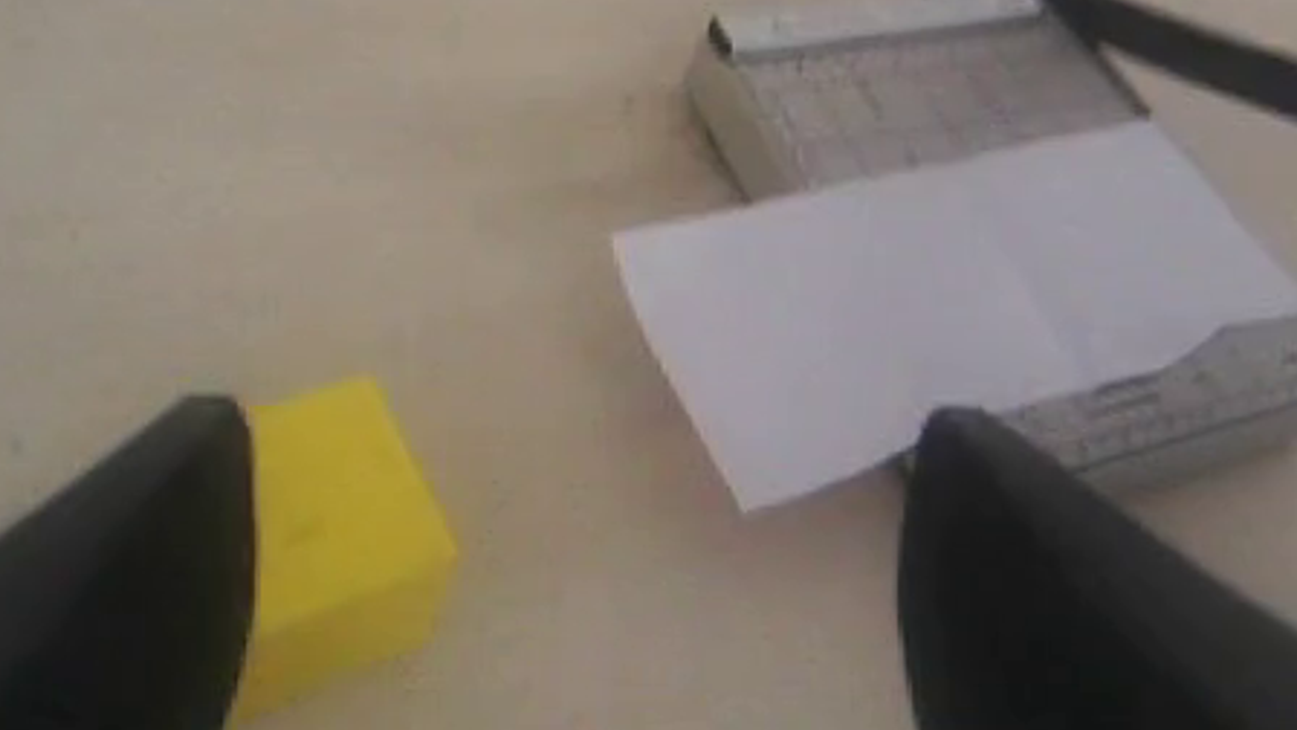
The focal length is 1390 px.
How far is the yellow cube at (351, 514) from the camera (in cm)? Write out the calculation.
True span ≈ 7.9 cm
Endpoints: (344, 669), (358, 380)
Apparent span = sqrt((358 - 344)^2 + (669 - 380)^2) = 289 px
Depth = focal length * true span / apparent span = 1390 * 7.9 / 289 = 38.0 cm
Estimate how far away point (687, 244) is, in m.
0.492
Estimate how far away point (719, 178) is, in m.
0.568
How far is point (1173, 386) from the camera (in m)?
0.501
